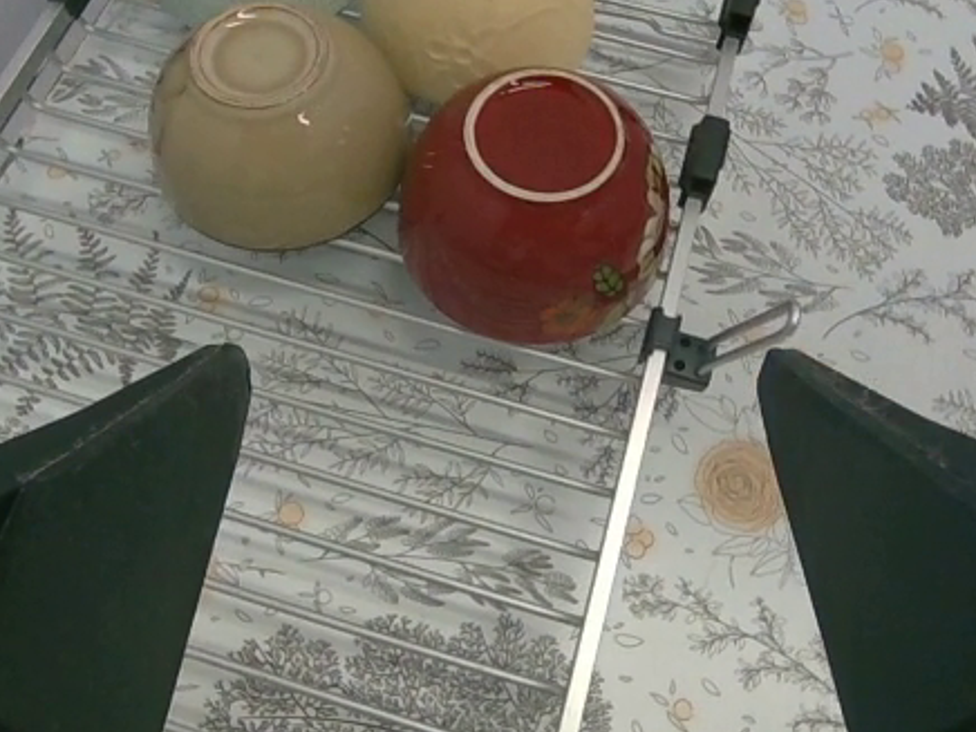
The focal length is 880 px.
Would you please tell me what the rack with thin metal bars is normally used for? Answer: It is normally used for holding washed dishes while they dry.
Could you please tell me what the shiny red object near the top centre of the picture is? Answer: An upside-down red bowl
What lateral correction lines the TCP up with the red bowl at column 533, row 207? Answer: 0.9 cm to the right.
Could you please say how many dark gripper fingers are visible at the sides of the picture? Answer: There are two dark gripper fingers visible.
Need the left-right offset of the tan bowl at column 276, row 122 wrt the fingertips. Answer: 8.7 cm to the left.
